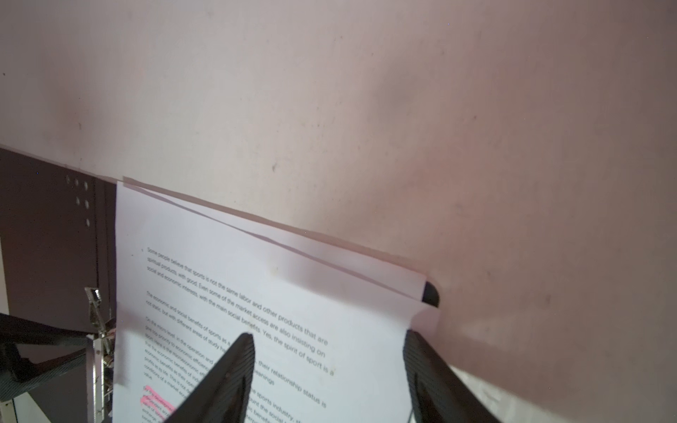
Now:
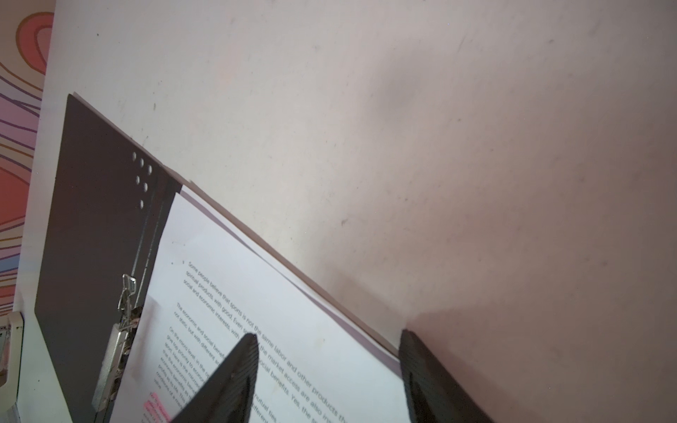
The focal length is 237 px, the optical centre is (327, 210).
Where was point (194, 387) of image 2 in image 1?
[180, 361]
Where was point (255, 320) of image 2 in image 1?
[214, 273]
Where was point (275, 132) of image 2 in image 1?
[188, 104]
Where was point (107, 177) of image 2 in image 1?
[50, 210]
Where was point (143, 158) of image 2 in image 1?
[77, 177]
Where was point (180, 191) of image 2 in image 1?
[122, 191]
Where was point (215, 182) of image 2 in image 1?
[151, 169]
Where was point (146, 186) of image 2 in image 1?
[87, 203]
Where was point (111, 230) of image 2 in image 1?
[68, 258]
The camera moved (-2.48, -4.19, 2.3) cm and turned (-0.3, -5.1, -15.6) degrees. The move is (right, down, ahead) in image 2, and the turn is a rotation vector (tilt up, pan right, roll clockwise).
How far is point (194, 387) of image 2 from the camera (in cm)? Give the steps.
In image 1: (180, 361)
Lens distortion: small, but non-square pixels can throw off triangulation
Depth ≈ 16.4 cm
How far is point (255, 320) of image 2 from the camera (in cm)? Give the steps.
In image 1: (214, 273)
Lens distortion: small
Without the rotation = (214, 273) rotated by (0.3, 5.1, 15.6) degrees = (227, 241)
Parallax in y = 241 - 320 = -79 px
Pixels from centre = 241 - 210 = 31 px
Depth = (focal length × move down - pixels from centre × move ahead) / parallax = (237 × (-4.19) - 31 × 2.3) / (-79) = (-993.03 - 71.3) / (-79) = -1064.33 / (-79) = 13.5 cm
